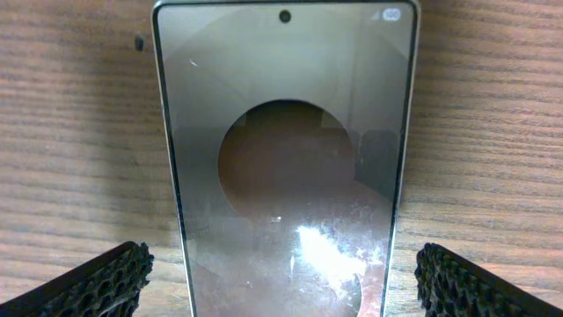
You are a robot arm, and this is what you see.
To aim at the phone at (281, 132), where should the TCP go, across and up or down in mm? Roughly is fine.
Answer: About 0 mm to the right and 40 mm up.
what is distance of the phone at (281, 132) to the camera
Measure in mm. Roughly is fine.
Answer: 90 mm from the camera.
